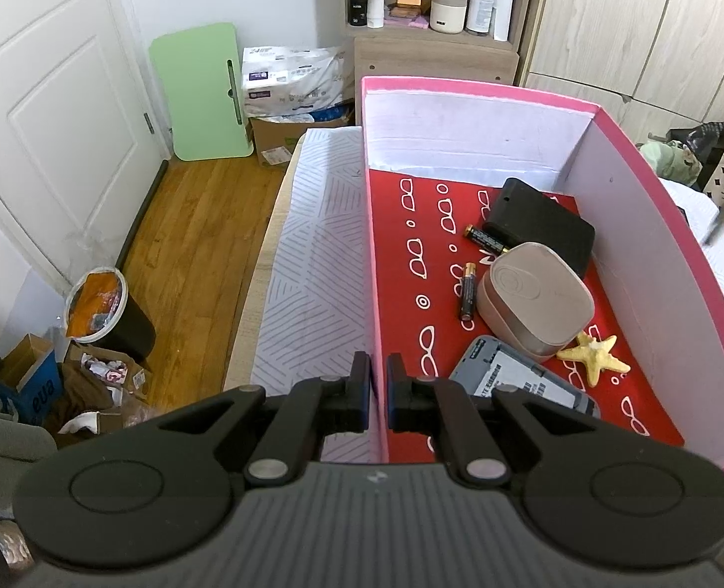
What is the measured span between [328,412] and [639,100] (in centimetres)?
124.5

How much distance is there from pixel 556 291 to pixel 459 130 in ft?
0.477

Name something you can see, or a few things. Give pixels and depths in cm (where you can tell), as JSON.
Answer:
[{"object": "pink box", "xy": [373, 286]}, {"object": "patterned white cloth", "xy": [312, 276], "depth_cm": 26.5}, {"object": "tan rounded case", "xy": [537, 298], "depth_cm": 21.8}, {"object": "black case", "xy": [542, 221], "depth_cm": 26.4}, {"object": "starfish", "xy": [594, 358], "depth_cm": 20.5}]

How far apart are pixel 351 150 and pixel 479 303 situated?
19.8 centimetres

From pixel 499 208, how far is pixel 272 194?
3.720 ft

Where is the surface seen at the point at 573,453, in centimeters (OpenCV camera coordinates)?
(4.0, 3.1, 5.9)

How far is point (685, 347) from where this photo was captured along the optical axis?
168 millimetres

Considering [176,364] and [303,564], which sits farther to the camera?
[176,364]

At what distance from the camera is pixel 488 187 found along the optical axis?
0.300 metres

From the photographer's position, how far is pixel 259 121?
115.0 cm

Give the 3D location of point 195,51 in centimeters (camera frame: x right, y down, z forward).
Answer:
(-60.7, -86.6, 103.5)

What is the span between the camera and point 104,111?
929mm

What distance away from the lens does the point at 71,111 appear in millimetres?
766

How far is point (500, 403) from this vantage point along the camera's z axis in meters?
0.084

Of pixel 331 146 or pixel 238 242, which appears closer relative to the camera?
pixel 331 146

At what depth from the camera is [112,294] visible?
788 millimetres

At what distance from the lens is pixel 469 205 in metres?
0.288

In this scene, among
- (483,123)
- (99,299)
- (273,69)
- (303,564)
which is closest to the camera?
(303,564)
